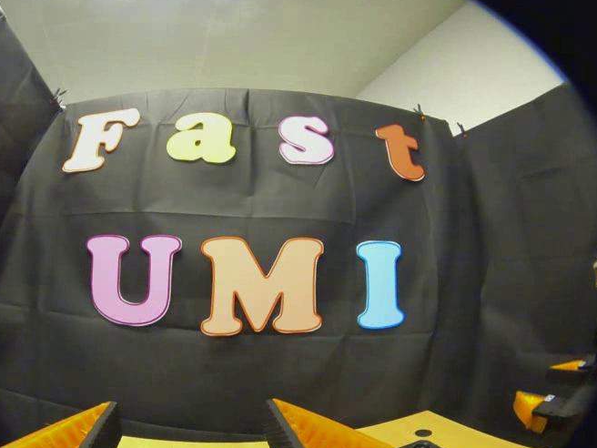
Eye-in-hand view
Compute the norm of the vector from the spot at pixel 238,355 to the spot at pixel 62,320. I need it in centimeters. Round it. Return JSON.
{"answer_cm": 54}
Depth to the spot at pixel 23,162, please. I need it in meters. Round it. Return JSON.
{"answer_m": 0.65}
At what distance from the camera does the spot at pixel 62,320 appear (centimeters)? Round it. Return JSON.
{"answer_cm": 57}
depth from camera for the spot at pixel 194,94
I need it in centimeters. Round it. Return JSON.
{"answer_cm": 97}
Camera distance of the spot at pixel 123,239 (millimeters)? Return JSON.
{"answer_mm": 709}
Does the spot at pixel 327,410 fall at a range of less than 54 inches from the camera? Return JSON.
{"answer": true}
